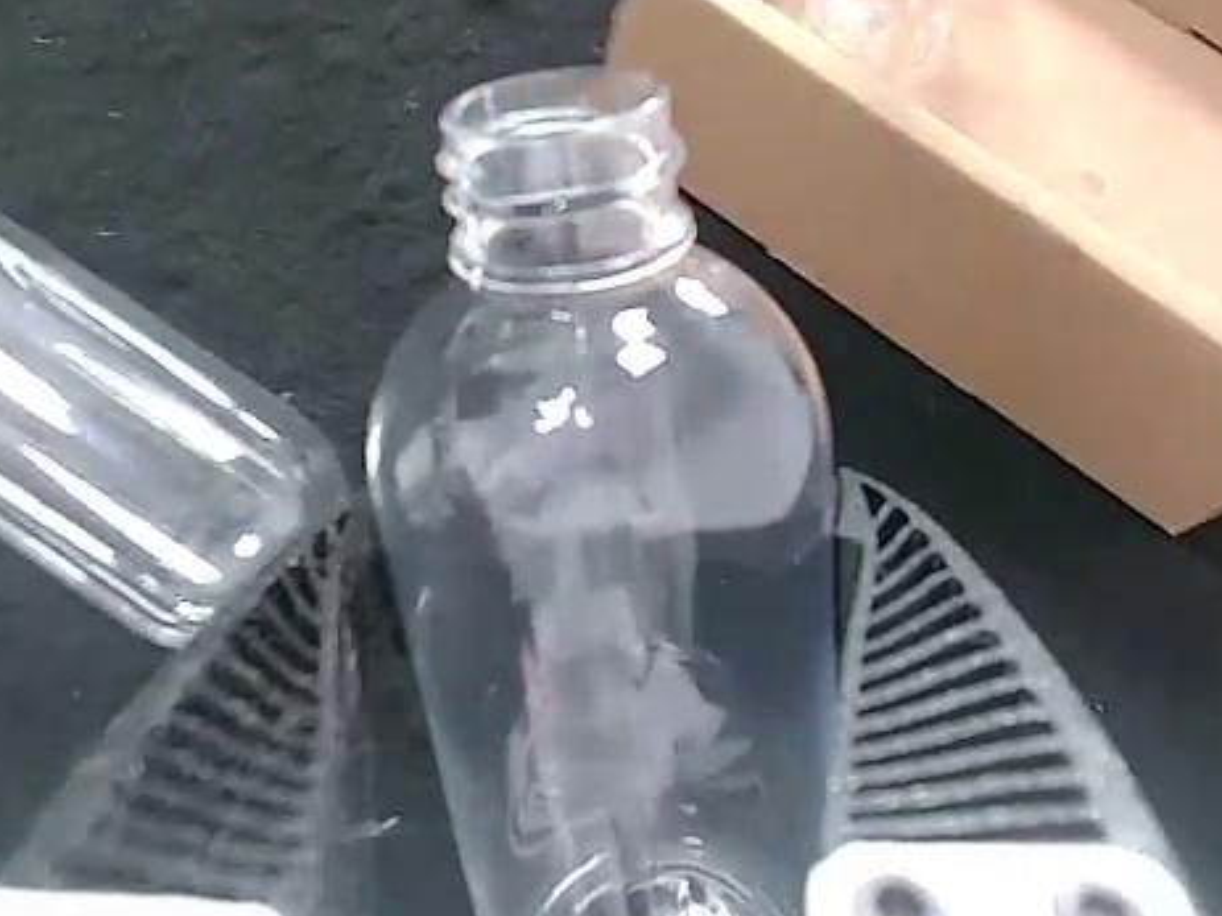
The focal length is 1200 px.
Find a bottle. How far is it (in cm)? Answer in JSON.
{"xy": [600, 447], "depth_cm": 10.6}
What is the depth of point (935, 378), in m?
0.253
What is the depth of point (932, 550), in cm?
11.3
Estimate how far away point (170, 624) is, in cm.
19.3
